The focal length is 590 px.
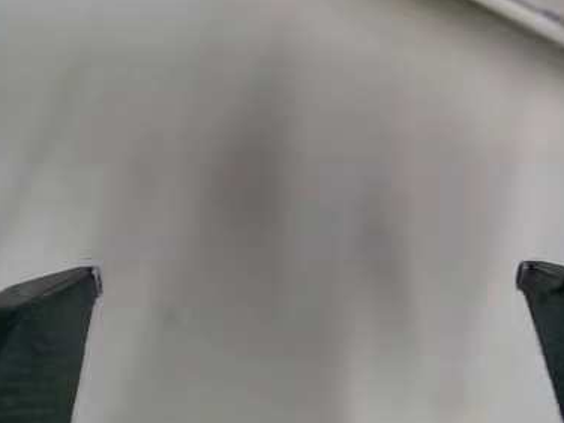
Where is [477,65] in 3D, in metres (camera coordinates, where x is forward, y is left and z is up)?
(0.264, -0.087, 0.065)

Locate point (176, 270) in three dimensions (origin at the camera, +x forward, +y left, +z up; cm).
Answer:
(19.8, 3.5, -2.0)

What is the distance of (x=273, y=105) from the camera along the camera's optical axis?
251mm

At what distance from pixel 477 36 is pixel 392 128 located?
0.252 feet

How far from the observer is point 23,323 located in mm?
73

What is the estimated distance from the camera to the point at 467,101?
0.249 metres

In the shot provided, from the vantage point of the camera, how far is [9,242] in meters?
0.207

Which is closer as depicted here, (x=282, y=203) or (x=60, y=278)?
(x=60, y=278)

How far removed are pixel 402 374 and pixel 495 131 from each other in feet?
0.375

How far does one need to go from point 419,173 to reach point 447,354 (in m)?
0.075

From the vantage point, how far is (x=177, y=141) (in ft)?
0.780

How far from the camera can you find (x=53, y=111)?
0.253 meters

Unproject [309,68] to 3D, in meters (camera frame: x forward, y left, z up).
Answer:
(0.267, -0.012, 0.064)

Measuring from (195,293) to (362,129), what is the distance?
9.7 cm

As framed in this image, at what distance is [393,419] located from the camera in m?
0.164

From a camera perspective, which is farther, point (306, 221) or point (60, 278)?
point (306, 221)

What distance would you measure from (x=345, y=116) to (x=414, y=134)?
2.9 cm

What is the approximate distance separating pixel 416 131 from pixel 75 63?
0.157m

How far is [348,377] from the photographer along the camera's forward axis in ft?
0.568

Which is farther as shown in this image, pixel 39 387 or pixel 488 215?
pixel 488 215

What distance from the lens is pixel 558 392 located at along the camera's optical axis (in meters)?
0.088
